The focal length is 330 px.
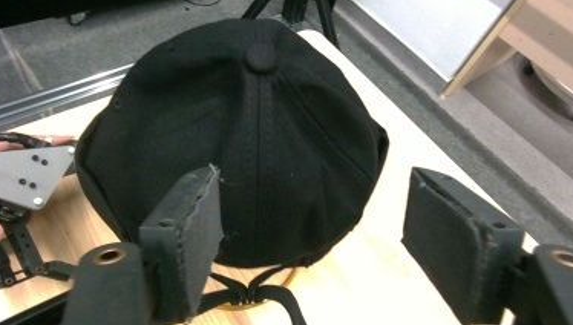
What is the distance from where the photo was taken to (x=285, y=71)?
166 mm

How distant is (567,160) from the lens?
1.407m

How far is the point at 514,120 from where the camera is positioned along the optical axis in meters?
1.490

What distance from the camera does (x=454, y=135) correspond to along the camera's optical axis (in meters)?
1.396

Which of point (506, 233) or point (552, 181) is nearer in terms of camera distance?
point (506, 233)

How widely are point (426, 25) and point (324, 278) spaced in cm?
136.6

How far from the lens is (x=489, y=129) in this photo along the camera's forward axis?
1.432m

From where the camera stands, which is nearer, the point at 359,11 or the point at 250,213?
the point at 250,213

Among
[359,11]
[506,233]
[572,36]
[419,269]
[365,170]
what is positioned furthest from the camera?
[359,11]

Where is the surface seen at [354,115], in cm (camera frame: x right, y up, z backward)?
(4.0, 2.7, -19.6)

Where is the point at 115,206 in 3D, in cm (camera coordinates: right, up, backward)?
(-9.5, -2.4, -18.4)

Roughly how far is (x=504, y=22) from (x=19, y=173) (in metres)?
1.452

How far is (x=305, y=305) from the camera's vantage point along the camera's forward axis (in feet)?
1.152

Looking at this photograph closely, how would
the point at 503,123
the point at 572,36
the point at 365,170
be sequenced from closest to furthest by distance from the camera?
1. the point at 365,170
2. the point at 572,36
3. the point at 503,123

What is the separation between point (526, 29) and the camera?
1166 millimetres

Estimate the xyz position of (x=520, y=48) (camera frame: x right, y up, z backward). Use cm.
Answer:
(84.8, 41.4, -121.0)

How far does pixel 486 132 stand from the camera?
55.81 inches

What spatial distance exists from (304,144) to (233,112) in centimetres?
4.1

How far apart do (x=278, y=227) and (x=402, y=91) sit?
1.465m

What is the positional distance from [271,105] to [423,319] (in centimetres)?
32.9

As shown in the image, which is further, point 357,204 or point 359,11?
point 359,11

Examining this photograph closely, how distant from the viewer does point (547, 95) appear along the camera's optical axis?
1624 millimetres

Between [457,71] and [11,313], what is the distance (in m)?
1.557
